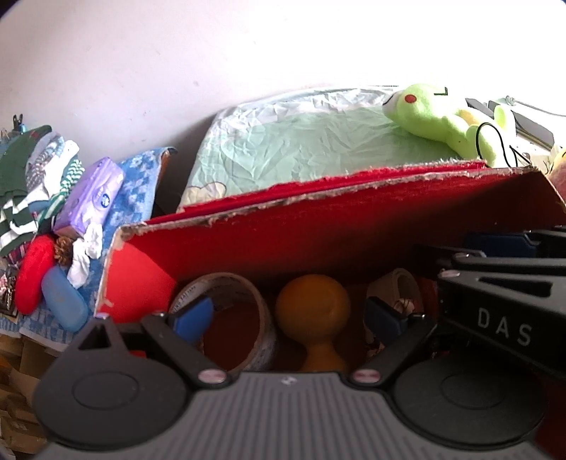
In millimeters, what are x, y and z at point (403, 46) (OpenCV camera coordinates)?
(211, -361, 375)

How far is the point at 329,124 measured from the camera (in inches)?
15.43

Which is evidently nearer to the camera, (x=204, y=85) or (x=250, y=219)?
(x=250, y=219)

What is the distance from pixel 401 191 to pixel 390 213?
0.019 meters

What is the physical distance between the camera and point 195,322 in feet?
0.370

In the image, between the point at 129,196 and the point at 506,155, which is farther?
the point at 129,196

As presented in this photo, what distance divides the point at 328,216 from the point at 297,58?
41.3cm

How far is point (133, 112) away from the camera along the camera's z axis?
472 mm

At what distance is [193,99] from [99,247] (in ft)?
1.132

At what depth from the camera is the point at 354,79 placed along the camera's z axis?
17.36 inches

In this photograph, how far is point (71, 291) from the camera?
0.907ft

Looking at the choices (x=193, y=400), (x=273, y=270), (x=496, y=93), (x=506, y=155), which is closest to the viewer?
(x=193, y=400)

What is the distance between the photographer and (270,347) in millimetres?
176

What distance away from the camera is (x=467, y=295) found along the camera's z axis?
0.071 m

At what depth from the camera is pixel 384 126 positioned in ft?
1.209

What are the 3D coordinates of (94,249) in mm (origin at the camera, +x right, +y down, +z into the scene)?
(-307, 23, 322)

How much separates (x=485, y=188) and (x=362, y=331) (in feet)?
0.459
